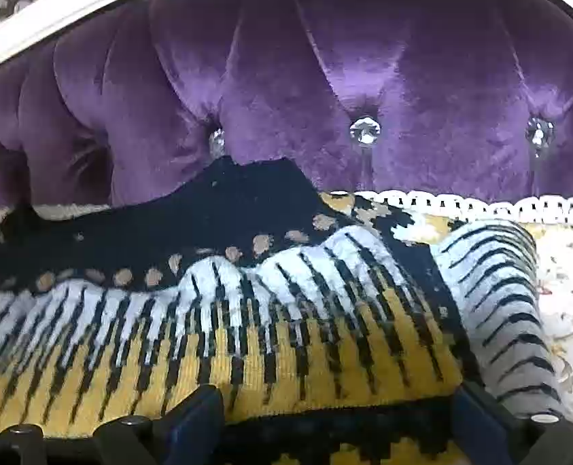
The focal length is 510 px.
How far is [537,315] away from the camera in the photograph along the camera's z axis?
0.525 feet

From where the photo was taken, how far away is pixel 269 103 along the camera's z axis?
28.9 cm

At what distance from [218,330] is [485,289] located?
3.96 inches

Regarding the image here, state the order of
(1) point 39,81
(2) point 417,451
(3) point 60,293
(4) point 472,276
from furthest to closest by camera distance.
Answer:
(1) point 39,81 → (3) point 60,293 → (4) point 472,276 → (2) point 417,451

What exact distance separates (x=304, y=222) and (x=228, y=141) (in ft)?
0.34

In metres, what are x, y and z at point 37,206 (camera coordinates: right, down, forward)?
(-0.196, -0.024, 0.363)

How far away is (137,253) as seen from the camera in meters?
0.24

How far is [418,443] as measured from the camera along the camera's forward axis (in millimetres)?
129

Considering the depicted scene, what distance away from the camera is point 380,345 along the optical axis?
0.529ft

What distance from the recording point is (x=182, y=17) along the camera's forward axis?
0.964 ft

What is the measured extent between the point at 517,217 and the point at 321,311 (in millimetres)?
147

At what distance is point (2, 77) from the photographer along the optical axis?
0.37m

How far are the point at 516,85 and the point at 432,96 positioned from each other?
0.05 meters

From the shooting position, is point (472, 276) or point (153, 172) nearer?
point (472, 276)

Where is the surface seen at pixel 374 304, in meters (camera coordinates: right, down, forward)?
(0.031, 0.025, 0.175)

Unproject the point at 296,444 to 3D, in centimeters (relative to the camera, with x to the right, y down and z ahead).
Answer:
(0.2, 6.1, 13.7)

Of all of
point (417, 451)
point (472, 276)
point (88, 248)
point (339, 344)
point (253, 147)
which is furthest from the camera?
point (253, 147)

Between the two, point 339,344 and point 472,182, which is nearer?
point 339,344

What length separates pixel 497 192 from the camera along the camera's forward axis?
0.874ft

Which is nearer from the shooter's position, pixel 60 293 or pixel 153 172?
pixel 60 293

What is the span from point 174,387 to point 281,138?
6.84 inches

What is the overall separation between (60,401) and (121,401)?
0.086ft

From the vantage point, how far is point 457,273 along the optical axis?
7.89 inches
